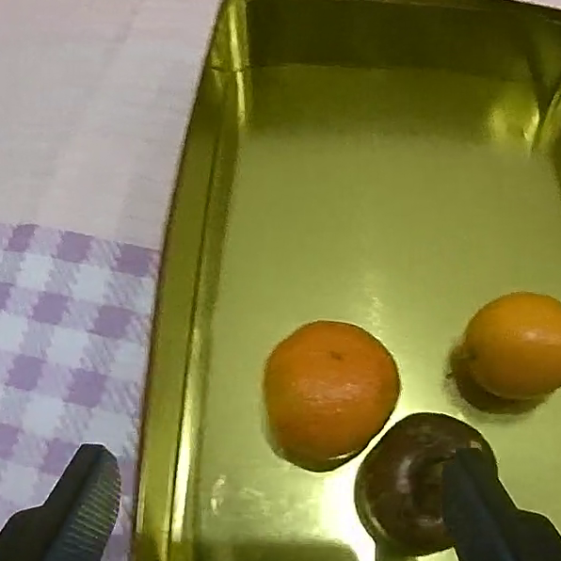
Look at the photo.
Tell me how wide the oval orange fruit at (329, 380) is. (Unit: m) Leave out the unit.
=> 0.043
What's the range from the camera to the gold tin in m? Leave out the unit.
=> 0.232
How far is it from the oval orange fruit at (329, 380) over to the gold tin at (392, 159) in m? Leave out the unit.
=> 0.114
